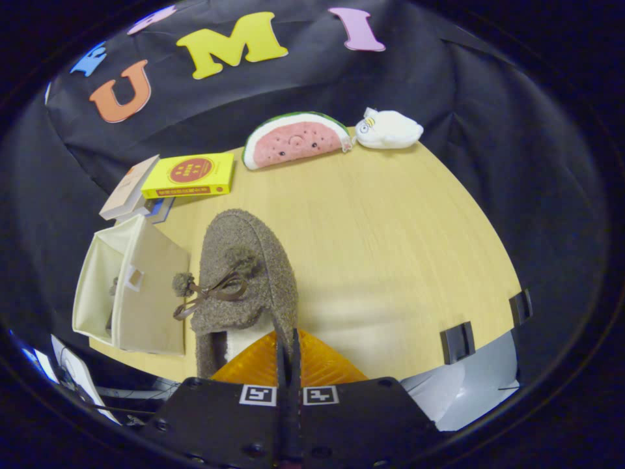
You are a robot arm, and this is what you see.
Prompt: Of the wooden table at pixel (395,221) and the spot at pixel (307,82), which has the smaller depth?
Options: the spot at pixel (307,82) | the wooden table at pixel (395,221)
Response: the wooden table at pixel (395,221)

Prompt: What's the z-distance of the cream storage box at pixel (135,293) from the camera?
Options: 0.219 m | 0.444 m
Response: 0.219 m

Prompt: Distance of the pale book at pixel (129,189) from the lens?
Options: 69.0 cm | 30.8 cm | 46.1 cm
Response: 46.1 cm

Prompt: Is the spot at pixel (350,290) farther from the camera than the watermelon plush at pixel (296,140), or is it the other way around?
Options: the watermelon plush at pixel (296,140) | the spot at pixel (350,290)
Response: the watermelon plush at pixel (296,140)

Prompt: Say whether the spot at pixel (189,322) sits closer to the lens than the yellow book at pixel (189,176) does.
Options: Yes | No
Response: Yes

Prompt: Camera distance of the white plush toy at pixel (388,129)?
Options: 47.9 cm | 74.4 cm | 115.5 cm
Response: 47.9 cm

